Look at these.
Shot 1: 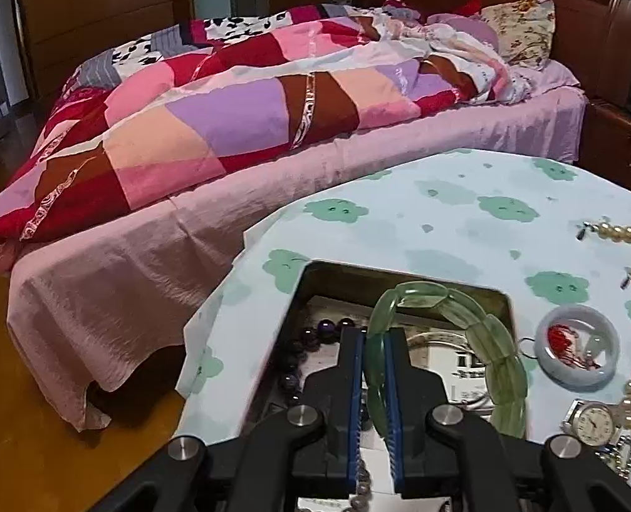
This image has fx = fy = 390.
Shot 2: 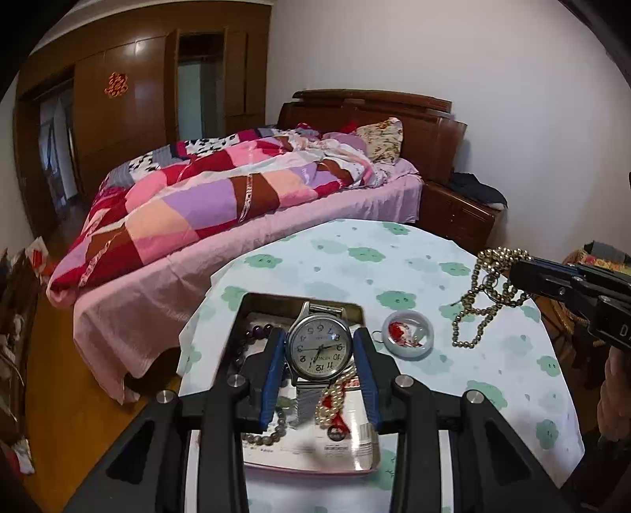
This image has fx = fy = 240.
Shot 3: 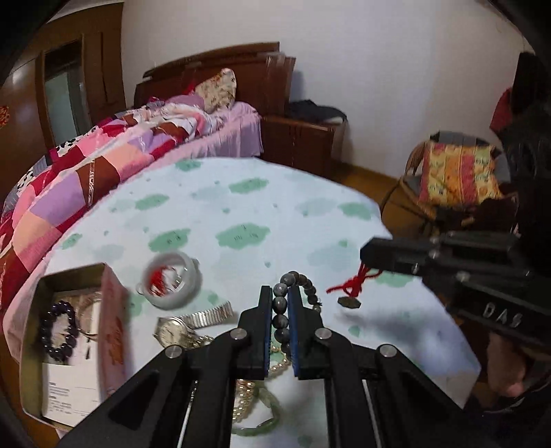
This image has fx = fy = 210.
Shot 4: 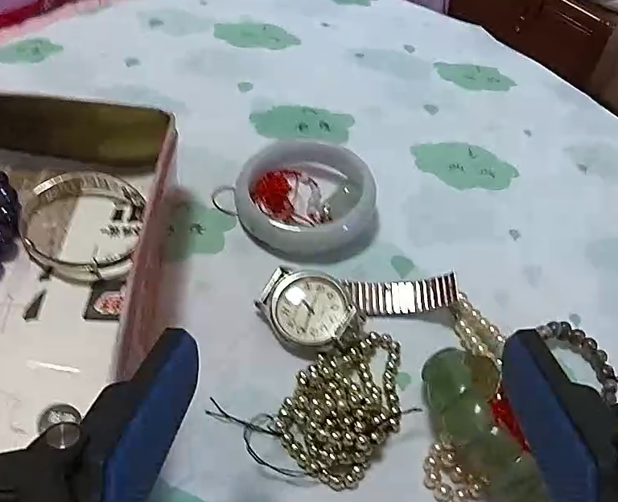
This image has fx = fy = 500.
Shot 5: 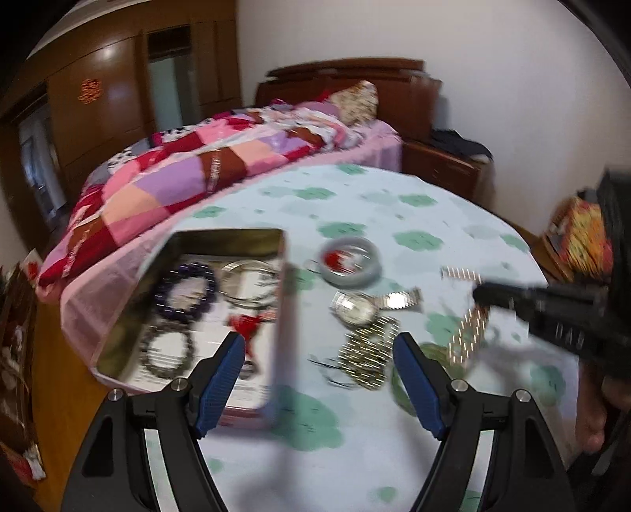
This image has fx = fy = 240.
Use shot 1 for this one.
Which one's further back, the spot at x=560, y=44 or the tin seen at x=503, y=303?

the spot at x=560, y=44

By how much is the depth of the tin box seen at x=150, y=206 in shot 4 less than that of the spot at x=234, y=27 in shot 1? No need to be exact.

1538 millimetres

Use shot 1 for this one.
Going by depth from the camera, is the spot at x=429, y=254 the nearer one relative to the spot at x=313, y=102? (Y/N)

Y

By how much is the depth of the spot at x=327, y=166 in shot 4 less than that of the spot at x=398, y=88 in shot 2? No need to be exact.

1235 millimetres

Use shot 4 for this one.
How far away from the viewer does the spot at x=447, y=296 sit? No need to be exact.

~222 millimetres

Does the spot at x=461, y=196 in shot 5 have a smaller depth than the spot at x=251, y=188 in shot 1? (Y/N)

N

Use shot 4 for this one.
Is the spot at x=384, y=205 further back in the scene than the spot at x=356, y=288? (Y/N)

Y

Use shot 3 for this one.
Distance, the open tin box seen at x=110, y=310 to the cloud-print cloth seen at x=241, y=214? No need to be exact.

~227 millimetres

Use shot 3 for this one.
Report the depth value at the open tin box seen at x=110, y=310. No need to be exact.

~162 millimetres

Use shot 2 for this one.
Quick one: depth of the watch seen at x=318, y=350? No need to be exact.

~115 millimetres

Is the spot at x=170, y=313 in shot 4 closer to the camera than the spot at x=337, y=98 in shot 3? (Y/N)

Y

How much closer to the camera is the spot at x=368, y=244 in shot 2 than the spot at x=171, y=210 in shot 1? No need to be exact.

224 millimetres

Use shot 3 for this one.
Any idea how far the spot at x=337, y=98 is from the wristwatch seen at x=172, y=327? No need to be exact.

~1727 millimetres

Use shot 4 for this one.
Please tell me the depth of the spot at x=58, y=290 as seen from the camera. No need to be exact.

~203 millimetres

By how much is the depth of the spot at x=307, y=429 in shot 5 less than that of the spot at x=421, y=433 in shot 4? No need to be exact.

40 millimetres

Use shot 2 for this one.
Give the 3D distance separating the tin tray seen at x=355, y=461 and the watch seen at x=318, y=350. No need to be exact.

~156 millimetres

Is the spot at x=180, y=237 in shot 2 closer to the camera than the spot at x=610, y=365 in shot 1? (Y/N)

N

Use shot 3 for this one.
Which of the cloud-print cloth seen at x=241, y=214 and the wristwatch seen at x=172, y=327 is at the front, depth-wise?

the wristwatch

